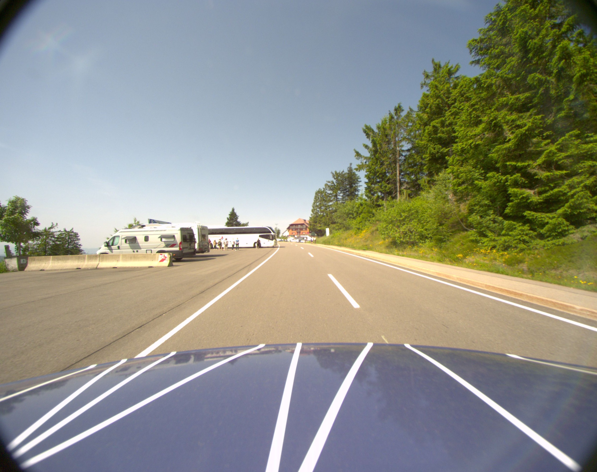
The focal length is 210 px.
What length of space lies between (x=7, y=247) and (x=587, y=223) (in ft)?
96.2

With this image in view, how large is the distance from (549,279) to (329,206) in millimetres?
60132

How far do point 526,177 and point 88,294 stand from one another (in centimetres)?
1808

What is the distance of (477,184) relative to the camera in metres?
10.9

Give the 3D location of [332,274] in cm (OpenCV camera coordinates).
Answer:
(144, 157, 918)

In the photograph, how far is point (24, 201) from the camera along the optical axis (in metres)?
13.6

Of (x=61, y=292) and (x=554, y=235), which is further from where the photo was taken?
(x=554, y=235)

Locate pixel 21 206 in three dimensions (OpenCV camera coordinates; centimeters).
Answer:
(-1784, -203, 1342)

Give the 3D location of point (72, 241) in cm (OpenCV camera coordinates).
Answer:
(-7481, 113, 6911)

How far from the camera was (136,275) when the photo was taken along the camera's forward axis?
10339 millimetres

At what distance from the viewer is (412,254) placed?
1560 centimetres

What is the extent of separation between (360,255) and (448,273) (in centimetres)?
867

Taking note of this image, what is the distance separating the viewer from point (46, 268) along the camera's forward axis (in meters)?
12.1

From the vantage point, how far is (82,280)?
9.37m

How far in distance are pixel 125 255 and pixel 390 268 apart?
17035mm

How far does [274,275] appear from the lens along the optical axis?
9261 mm

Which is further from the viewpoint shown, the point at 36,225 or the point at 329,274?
the point at 36,225

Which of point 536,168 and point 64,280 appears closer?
point 536,168

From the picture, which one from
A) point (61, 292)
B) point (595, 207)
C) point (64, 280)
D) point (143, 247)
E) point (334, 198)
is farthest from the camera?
point (334, 198)

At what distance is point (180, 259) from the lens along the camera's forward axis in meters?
16.2

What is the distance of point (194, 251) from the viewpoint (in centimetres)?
1624

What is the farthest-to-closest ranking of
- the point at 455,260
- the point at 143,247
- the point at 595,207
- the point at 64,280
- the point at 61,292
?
the point at 143,247, the point at 455,260, the point at 64,280, the point at 595,207, the point at 61,292

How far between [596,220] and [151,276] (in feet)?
60.1
